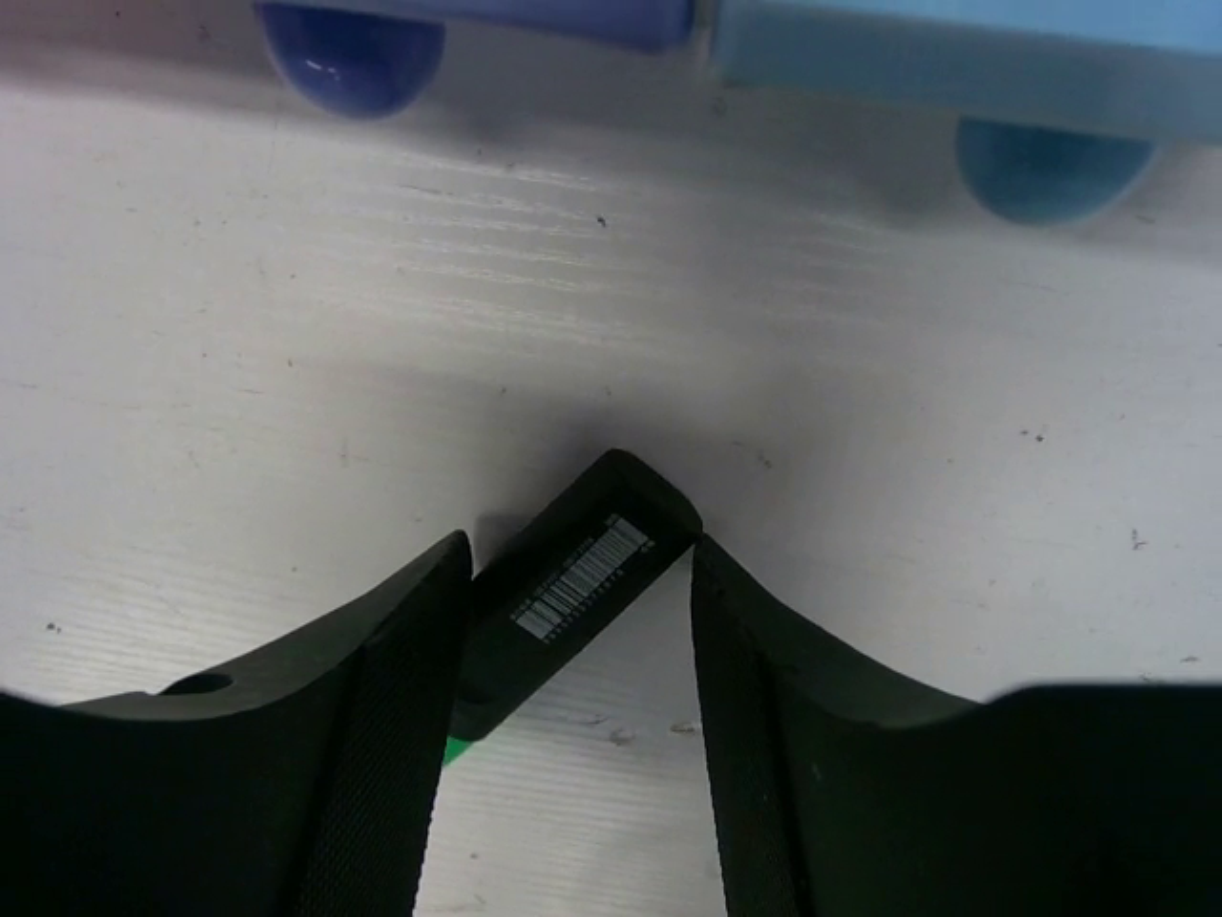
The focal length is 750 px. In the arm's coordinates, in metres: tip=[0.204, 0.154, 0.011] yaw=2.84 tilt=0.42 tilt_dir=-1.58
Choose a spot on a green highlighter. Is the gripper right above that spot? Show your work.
Green highlighter: at (573, 574)
Going straight down, the gripper lands at: (579, 553)
Offset right in the picture: about 0.002 m
Offset up in the picture: about 0.005 m (measured in the arm's xy plane; from this camera angle, the point appears below the landing spot)
Picture right, in the arm's axes = (cos(yaw), sin(yaw)) = (cos(2.84), sin(2.84)) = (-0.955, 0.297)
Picture up, in the arm's axes = (-sin(yaw), cos(yaw)) = (-0.297, -0.955)
Move = offset right * picture right + offset up * picture up = 0.002 * (-0.955, 0.297) + 0.005 * (-0.297, -0.955) = (-0.003, -0.004) m
Goal = tip + move = (0.204, 0.154) + (-0.003, -0.004) = (0.201, 0.150) m
Length of the move = sqrt((-0.003)^2 + (-0.004)^2) = 0.005 m
Lined up (within 0.02 m)? 0.005 < 0.02, so yes
